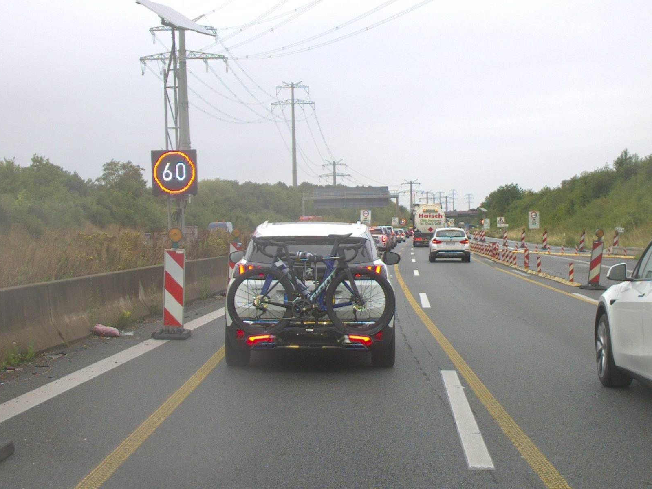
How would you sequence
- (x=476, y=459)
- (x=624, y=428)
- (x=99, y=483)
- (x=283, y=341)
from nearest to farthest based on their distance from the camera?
(x=99, y=483)
(x=476, y=459)
(x=624, y=428)
(x=283, y=341)

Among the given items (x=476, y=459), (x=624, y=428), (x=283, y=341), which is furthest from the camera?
(x=283, y=341)

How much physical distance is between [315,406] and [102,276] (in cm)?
850

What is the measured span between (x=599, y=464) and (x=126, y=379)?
630 centimetres

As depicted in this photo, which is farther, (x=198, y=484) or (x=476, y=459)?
(x=476, y=459)

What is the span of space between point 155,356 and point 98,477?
763cm

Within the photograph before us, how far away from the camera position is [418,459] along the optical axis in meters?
9.20

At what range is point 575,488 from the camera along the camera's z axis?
8107mm

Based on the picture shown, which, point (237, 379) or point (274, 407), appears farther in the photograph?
point (237, 379)

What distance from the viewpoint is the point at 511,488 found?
325 inches

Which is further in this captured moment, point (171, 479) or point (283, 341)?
point (283, 341)

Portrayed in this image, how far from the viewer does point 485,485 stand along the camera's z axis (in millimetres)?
8365

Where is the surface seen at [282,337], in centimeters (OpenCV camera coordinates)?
(-42, 89, 1351)

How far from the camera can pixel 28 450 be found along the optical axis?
946cm

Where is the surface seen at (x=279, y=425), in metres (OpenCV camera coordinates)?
(-0.36, 1.38, 10.76)

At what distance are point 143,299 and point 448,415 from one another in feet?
38.2

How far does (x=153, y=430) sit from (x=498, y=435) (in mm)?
2549

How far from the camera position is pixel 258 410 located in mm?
11509

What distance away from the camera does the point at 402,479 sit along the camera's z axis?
335 inches

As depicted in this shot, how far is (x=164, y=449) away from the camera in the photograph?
9.42 m

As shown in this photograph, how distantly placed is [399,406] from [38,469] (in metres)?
4.06

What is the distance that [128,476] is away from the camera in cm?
850

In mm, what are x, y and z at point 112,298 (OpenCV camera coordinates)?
(-2975, 754, 19414)
